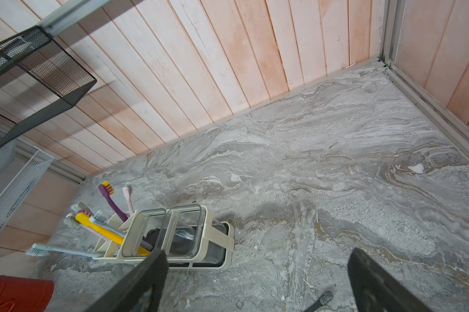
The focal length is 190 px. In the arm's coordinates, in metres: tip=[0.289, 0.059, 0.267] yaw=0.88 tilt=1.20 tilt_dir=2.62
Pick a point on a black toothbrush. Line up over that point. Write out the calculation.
Black toothbrush: pixel (326, 297)
Spot straight below the gripper: (326, 301)
Offset right in the image ≈ 0.002 m
Offset up in the image ≈ 0.004 m
Image right, in the arm's axes = (cos(yaw), sin(yaw)) = (cos(0.88), sin(0.88)) = (0.637, 0.771)
Image up, in the arm's axes = (-sin(yaw), cos(yaw)) = (-0.771, 0.637)
Move = offset right × image right + offset up × image up = 0.002 × (0.637, 0.771) + 0.004 × (-0.771, 0.637) = (-0.002, 0.004) m
New position = tip + move = (0.289, 0.059) + (-0.002, 0.004) = (0.287, 0.063) m
Length of the move = √((-0.002)² + 0.004²) = 0.004 m
Lined up to begin with (within 0.02 m)? 0.004 < 0.02, so yes
